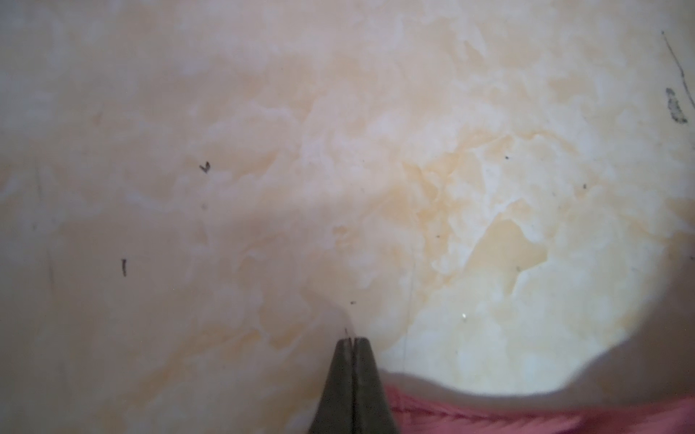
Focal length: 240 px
farther of point (104,316) and point (487,98)	point (487,98)
closest to lens, point (636,226) or point (484,375)	point (484,375)
greater camera distance (point (344,90), point (160,415))	point (344,90)
